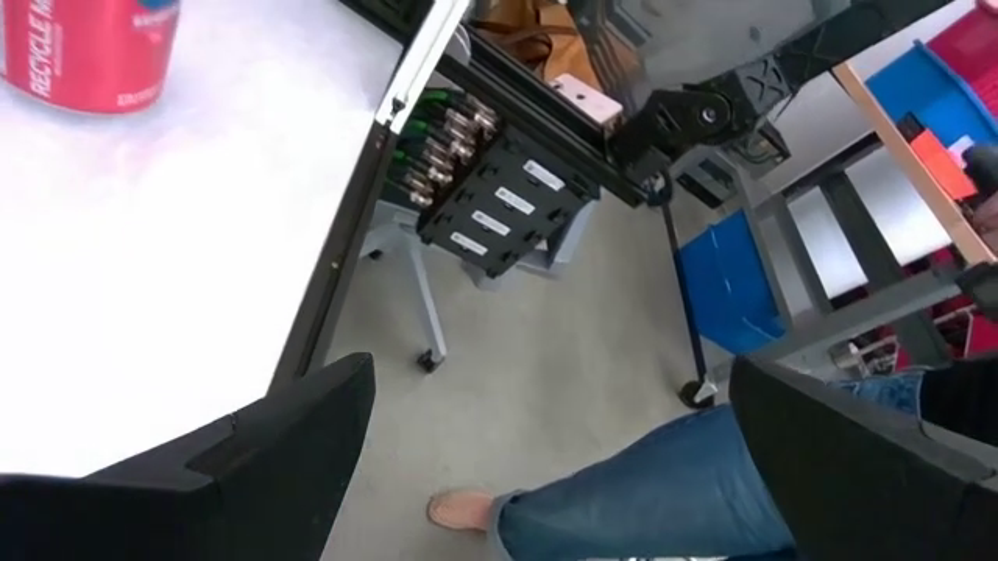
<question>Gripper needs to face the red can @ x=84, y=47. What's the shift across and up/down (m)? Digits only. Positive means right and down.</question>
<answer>-0.181, -0.077</answer>
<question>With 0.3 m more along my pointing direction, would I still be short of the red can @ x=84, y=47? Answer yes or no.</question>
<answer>no</answer>
